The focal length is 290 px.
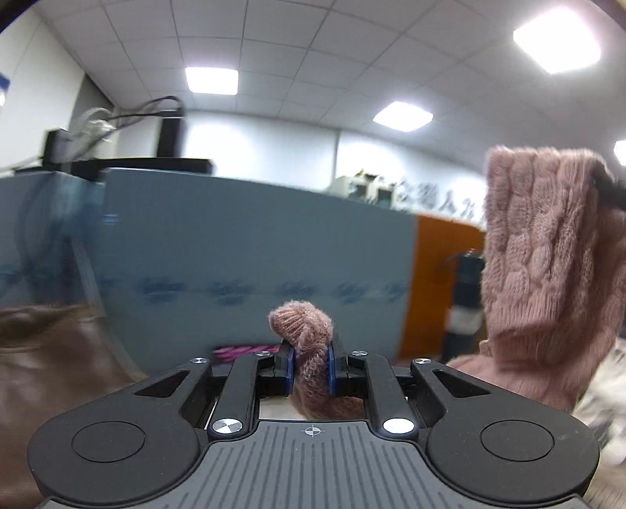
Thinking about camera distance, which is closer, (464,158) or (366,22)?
(366,22)

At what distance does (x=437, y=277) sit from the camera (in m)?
0.54

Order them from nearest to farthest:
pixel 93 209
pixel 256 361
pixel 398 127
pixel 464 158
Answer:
pixel 256 361 → pixel 93 209 → pixel 398 127 → pixel 464 158

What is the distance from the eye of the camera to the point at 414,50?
1.90 metres

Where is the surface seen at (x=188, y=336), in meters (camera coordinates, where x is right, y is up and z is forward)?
(-0.155, -0.080, 0.329)

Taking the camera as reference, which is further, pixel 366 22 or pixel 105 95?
pixel 105 95

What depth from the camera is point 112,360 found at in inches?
8.20

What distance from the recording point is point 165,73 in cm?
236.9

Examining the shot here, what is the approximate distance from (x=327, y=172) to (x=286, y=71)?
5.481 feet

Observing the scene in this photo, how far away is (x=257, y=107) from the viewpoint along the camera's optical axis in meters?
3.44

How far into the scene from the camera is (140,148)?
311.1 cm

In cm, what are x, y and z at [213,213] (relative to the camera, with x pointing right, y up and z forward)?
(-12.0, 6.8, 32.7)

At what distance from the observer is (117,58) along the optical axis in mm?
1832

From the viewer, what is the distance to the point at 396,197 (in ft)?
13.81

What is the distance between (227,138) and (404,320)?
12.305 feet

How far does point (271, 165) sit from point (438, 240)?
3.57 m

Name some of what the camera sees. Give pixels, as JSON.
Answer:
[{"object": "pink knit sweater", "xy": [544, 274]}]

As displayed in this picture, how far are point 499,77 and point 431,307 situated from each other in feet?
9.23
